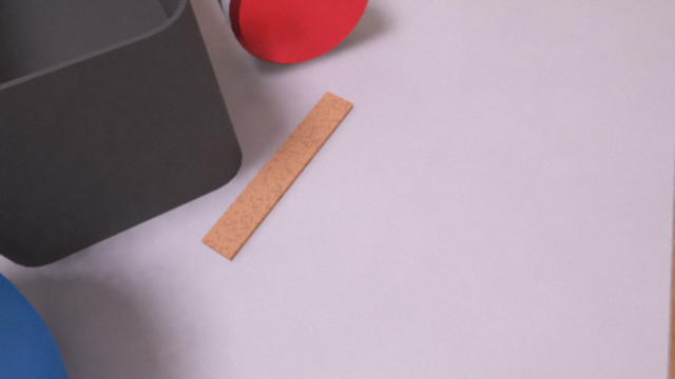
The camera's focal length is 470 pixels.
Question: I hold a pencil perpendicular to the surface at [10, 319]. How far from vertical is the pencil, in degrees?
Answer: 86

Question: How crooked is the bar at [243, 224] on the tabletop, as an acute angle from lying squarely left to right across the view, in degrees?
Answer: 57

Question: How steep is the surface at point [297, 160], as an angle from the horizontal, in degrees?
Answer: 0

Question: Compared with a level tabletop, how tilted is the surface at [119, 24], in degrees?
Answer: 0

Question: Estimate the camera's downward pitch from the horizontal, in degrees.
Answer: 60

